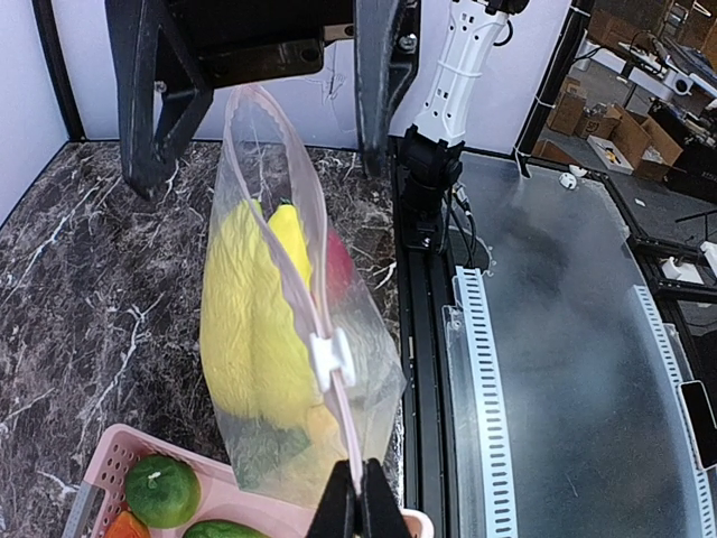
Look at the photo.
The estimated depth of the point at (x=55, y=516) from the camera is 0.270m.
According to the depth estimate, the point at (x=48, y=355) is 0.383m from the camera.
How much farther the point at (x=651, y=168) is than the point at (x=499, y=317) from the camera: 1.897m.
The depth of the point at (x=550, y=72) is 0.592m.
